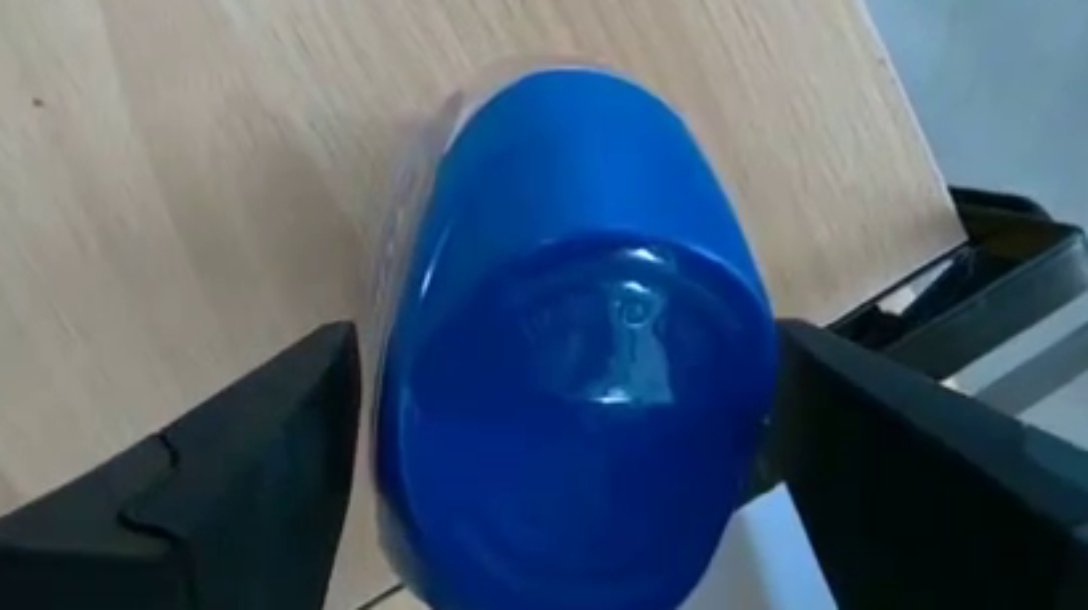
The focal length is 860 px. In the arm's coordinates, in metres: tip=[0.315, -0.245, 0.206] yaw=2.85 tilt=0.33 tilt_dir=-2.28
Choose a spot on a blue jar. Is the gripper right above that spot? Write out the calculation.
Blue jar: pixel (574, 354)
Going straight down, the gripper lands at: (579, 353)
Gap right in the picture ≈ -0.006 m
Gap up in the picture ≈ 0.006 m
Picture right, in the arm's axes = (cos(yaw), sin(yaw)) = (cos(2.85), sin(2.85)) = (-0.958, 0.287)
Picture up, in the arm's axes = (-sin(yaw), cos(yaw)) = (-0.287, -0.958)
Move = gap right · picture right + gap up · picture up = -0.006 · (-0.958, 0.287) + 0.006 · (-0.287, -0.958) = (0.004, -0.007) m
Goal = tip + move = (0.315, -0.245) + (0.004, -0.007) = (0.319, -0.252) m
Distance to move = √(0.004² + (-0.007)²) = 0.008 m
Lined up (within 0.02 m)? 0.008 < 0.02, so yes
